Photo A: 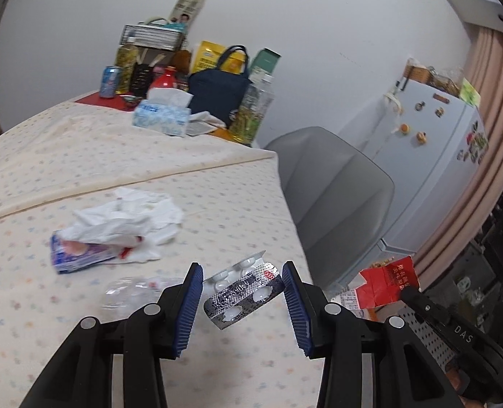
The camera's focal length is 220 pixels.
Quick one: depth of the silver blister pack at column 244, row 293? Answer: about 10.7cm
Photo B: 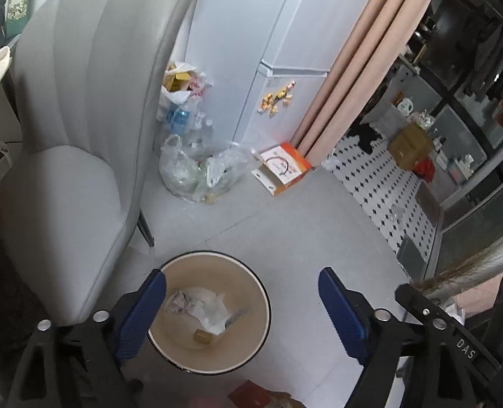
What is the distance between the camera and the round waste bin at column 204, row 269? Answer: about 48.4cm
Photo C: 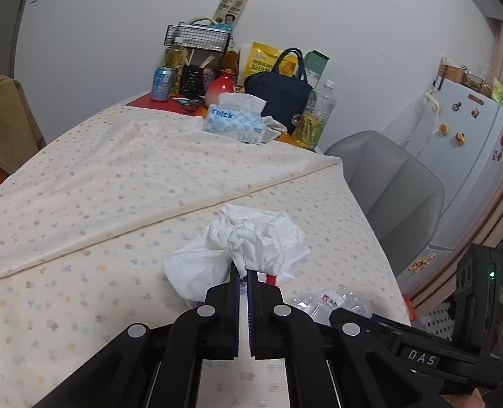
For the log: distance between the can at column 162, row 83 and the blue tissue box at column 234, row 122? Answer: about 33.1cm
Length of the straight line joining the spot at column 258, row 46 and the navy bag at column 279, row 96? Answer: about 26.8cm
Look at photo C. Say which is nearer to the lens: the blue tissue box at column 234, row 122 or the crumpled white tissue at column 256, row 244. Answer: the crumpled white tissue
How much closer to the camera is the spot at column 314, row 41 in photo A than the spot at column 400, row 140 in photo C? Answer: 21.8cm
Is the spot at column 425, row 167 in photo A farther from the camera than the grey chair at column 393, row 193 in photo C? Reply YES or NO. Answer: YES
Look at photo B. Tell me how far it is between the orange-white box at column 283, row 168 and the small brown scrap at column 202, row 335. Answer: about 83.7cm
